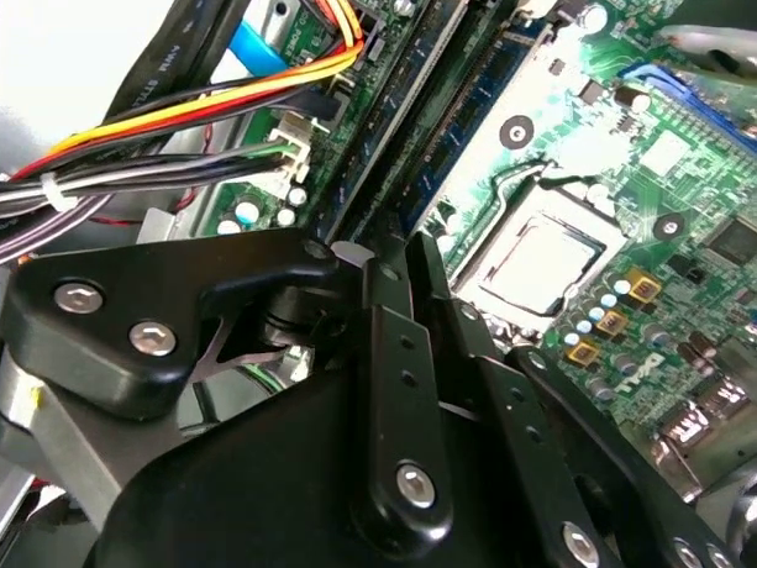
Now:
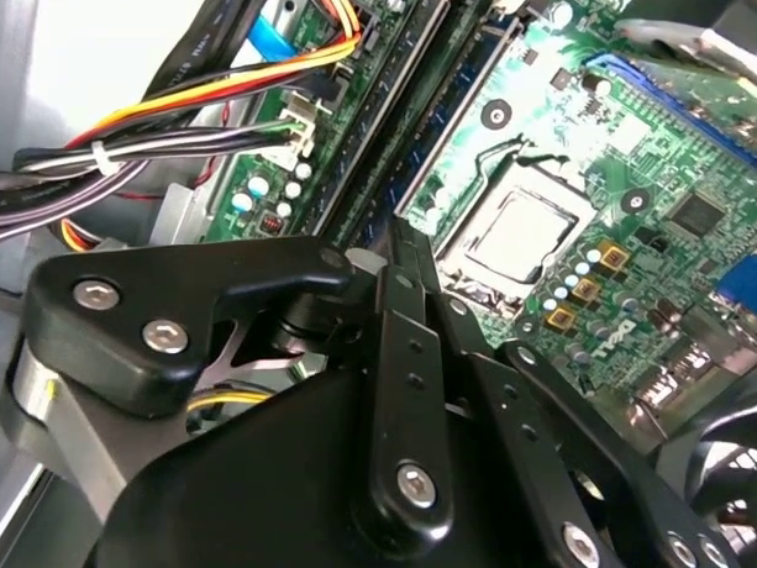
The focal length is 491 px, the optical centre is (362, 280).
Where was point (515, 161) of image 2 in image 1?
[537, 183]
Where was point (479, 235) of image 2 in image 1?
[495, 264]
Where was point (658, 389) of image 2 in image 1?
[687, 426]
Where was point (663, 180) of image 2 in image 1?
[701, 204]
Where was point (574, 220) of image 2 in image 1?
[601, 248]
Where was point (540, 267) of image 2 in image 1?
[562, 298]
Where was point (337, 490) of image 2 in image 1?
on the gripper
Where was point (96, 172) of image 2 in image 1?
[50, 207]
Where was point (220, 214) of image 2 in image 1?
hidden
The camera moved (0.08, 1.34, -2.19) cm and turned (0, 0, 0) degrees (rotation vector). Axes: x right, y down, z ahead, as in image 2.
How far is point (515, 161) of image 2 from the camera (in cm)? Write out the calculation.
In image 1: (537, 183)
Lens distortion: small
With the camera's turn undone = (537, 183) rotated by (0, 0, 0) degrees = (537, 183)
Disparity in x = 537 - 515 = 22 px
Pixels from centre = 537 - 362 = 175 px
Depth = (focal length · move right - pixels from centre · move ahead) / disparity = (491 · 0.08 - 175 · (-2.19)) / 22 = (39.28 - (-383.25)) / 22 = 422.53 / 22 = 19.2 cm
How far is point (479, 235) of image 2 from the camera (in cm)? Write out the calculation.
In image 1: (495, 264)
Lens distortion: small
With the camera's turn undone = (495, 264) rotated by (0, 0, 0) degrees = (495, 264)
Disparity in y = 264 - 235 = 29 px
Pixels from centre = 264 - 280 = -16 px
Depth = (focal length · move down - pixels from centre · move ahead) / disparity = (491 · 1.34 - (-16) · (-2.19)) / 29 = (657.94 - 35.04) / 29 = 622.9 / 29 = 21.5 cm
